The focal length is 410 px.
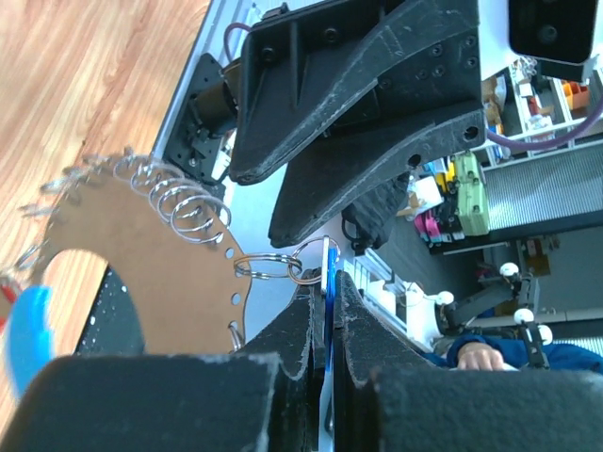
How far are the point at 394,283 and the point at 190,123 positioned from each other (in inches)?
26.41

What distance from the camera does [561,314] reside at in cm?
414.4

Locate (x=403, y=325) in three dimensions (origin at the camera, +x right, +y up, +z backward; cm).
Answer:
(25.8, -25.0, -100.6)

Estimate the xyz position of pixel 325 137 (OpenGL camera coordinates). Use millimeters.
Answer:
(13, 46, -212)

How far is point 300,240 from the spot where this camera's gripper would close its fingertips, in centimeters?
2.7

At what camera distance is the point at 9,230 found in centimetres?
35.7

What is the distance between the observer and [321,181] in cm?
18.8

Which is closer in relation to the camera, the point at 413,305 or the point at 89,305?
the point at 89,305

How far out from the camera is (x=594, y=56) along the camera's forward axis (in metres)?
0.166

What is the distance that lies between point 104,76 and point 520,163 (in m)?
4.762

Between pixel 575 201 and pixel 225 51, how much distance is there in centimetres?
458.9

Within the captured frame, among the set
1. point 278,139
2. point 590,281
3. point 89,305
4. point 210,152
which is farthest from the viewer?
point 590,281

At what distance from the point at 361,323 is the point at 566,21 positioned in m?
0.164

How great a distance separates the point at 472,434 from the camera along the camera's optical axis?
0.030 metres

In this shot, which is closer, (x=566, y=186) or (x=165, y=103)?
(x=165, y=103)

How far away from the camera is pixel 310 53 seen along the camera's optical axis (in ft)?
0.599

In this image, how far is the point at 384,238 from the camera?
928 millimetres

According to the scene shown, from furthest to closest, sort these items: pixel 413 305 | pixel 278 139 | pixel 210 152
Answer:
pixel 413 305 → pixel 210 152 → pixel 278 139

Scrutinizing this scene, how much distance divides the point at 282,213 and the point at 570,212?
191.93 inches

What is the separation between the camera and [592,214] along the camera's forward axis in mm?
3982

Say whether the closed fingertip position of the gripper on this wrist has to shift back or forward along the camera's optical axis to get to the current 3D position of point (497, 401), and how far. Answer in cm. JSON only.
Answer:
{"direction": "back", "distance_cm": 11.8}

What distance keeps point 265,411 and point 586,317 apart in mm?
5032

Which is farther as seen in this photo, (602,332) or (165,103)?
(602,332)

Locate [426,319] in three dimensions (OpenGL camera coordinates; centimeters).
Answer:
(32.3, -24.2, -102.7)

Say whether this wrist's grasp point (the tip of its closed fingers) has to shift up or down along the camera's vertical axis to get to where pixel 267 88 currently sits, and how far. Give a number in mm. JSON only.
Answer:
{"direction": "up", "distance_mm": 78}

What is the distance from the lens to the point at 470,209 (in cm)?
420.5

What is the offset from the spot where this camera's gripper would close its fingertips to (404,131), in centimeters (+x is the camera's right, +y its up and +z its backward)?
(4.0, 6.5, -4.5)
